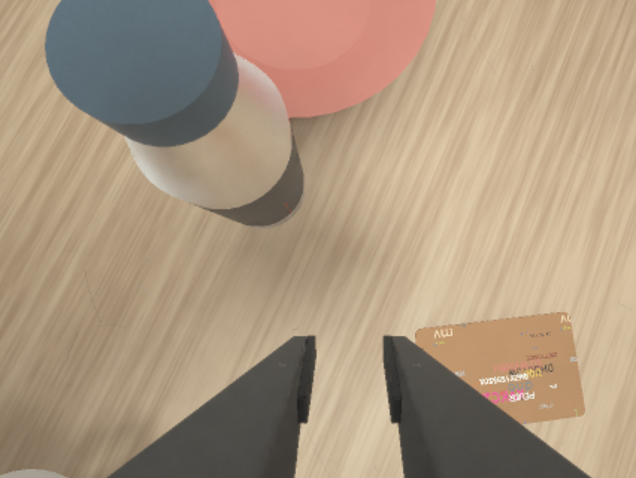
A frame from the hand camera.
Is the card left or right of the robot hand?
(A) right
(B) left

(A) right

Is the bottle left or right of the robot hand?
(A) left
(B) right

(A) left

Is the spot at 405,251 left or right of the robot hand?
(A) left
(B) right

(B) right

